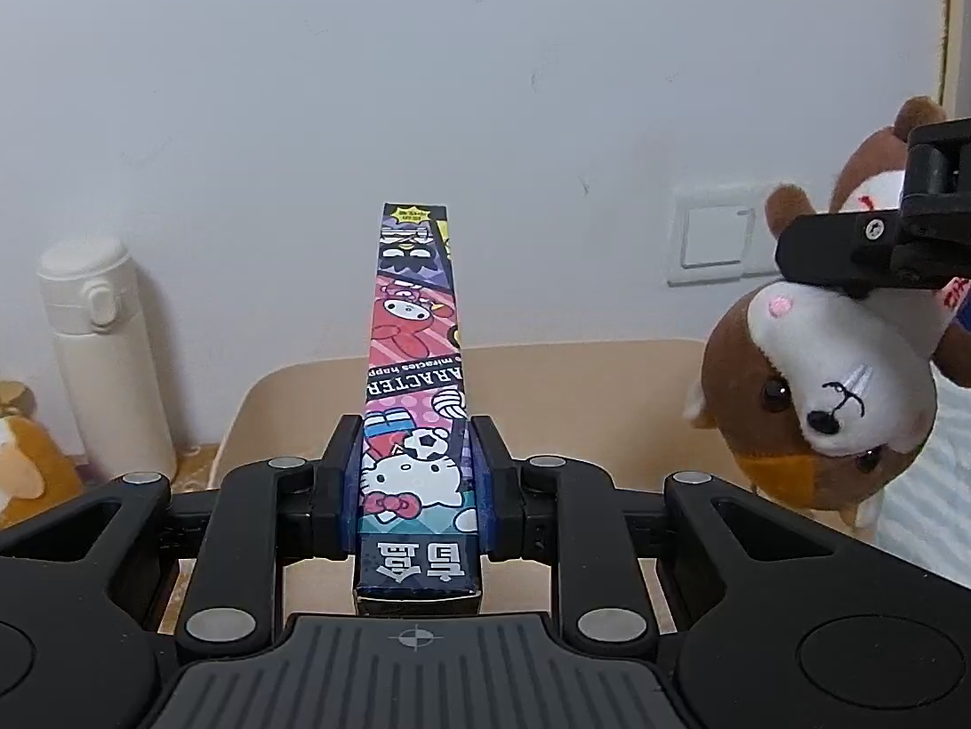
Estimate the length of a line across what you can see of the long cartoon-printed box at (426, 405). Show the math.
True size ≈ 2.0 cm
Endpoints: (364, 405), (466, 406)
Apparent size = √((466 - 364)² + (406 - 405)²) = 102 px
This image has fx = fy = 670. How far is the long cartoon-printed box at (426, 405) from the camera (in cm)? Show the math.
Depth = focal length × true size / apparent size = 670 × 2.0 / 102 = 13.1 cm
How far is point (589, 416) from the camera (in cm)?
40.9
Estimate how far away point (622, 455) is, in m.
0.419
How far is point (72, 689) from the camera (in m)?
0.046
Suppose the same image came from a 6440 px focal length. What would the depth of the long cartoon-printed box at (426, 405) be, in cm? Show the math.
Depth = focal length × true size / apparent size = 6440 × 2.0 / 102 = 126.3 cm
